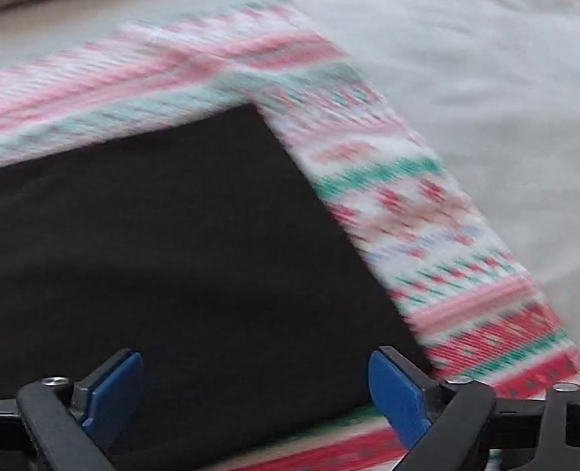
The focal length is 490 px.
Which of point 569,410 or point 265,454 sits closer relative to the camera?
point 569,410

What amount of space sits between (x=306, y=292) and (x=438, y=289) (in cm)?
6.3

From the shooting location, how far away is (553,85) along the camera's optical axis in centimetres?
37.8

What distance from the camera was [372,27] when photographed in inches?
17.54

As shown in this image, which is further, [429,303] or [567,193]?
[567,193]

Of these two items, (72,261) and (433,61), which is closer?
(72,261)

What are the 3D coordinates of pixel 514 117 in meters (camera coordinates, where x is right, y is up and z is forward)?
(0.169, 0.089, 0.337)

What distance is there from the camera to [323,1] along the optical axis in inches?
19.59

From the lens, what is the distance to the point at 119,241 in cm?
24.2

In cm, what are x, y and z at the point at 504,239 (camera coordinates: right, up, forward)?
(11.6, -0.2, 24.9)

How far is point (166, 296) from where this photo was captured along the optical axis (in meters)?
0.219

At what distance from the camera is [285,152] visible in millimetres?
298

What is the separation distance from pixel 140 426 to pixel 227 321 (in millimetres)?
60

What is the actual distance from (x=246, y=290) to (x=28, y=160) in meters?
0.190

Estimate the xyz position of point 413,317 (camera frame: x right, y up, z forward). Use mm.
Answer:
(55, -36, 215)

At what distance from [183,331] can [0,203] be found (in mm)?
159

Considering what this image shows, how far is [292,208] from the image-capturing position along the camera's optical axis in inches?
10.34

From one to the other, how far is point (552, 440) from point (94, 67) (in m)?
0.435

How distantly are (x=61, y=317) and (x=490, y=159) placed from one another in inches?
10.52

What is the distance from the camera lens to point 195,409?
0.590 ft

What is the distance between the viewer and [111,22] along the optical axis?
476 mm

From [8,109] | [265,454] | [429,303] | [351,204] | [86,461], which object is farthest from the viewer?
[8,109]

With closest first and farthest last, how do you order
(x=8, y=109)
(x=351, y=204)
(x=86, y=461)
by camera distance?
(x=86, y=461), (x=351, y=204), (x=8, y=109)
